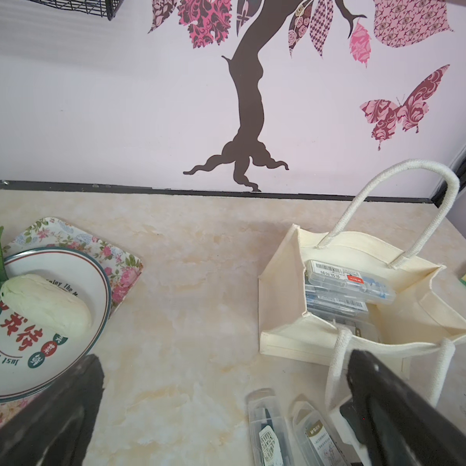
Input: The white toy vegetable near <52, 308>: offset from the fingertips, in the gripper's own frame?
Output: 213 mm to the left; 148 mm down; 185 mm forward
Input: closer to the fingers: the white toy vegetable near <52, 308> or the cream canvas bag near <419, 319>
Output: the white toy vegetable
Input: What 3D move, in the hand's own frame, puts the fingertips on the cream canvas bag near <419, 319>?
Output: 267 mm to the right; 178 mm down; 196 mm forward
